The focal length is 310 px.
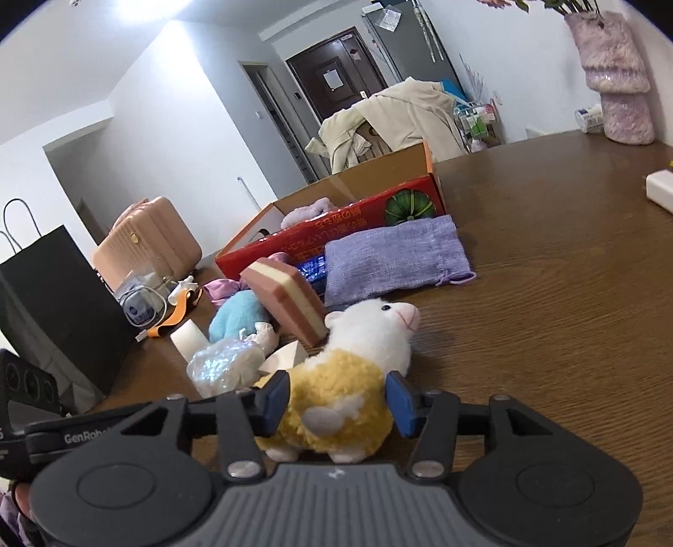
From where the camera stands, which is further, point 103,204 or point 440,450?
point 103,204

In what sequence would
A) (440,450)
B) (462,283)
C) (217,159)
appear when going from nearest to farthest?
1. (440,450)
2. (462,283)
3. (217,159)

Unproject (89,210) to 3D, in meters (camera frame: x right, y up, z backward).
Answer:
(-3.677, 1.378, -3.376)

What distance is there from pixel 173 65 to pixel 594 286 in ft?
11.449

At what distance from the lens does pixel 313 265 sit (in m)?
0.369

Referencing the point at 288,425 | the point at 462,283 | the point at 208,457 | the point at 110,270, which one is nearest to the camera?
the point at 288,425

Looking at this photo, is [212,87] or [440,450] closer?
[440,450]

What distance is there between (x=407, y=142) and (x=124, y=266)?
0.990 metres

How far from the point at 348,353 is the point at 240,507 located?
0.399 feet

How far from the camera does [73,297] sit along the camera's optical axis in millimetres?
469

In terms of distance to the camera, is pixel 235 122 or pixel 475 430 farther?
pixel 235 122

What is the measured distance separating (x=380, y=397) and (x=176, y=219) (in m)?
0.794

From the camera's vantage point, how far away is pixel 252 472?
5.5 cm

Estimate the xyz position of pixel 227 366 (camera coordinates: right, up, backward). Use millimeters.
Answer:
(-86, -49, -231)

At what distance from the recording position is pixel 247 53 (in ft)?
9.407

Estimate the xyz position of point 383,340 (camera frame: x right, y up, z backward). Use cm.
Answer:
(2.6, -2.1, -17.8)

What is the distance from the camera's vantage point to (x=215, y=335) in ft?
1.135

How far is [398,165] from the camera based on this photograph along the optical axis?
504 mm

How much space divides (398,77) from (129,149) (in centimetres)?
303.9

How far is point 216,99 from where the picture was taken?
2286 millimetres

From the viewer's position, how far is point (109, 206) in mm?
3285

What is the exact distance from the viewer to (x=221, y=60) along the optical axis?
2369 mm

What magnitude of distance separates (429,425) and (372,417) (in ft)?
0.242
